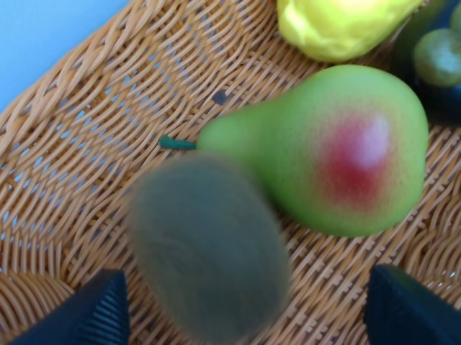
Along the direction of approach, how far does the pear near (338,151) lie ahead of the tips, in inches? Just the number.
1.9
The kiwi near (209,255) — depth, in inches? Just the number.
6.1
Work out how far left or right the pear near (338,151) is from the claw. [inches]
1.4 right
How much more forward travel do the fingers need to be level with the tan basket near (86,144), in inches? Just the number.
3.4
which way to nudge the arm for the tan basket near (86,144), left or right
left
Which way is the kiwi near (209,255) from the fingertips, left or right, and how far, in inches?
0.5 left
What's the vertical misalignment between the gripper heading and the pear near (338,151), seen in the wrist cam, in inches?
0.8 up
